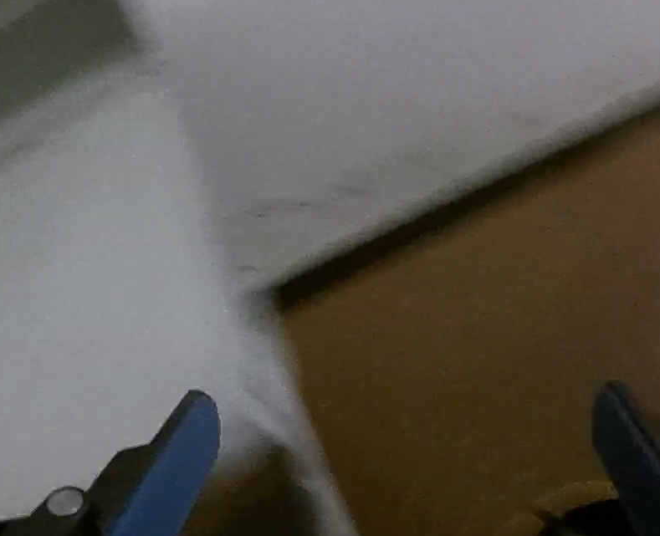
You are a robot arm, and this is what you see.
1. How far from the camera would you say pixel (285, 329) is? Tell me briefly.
40.2 inches or so.
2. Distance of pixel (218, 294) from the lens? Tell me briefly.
About 9.3 inches.
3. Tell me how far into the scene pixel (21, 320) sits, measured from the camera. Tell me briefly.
About 10.9 inches from the camera.
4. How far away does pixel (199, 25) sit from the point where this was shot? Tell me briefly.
The depth is 24.9 inches.
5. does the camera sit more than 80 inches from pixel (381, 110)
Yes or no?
No
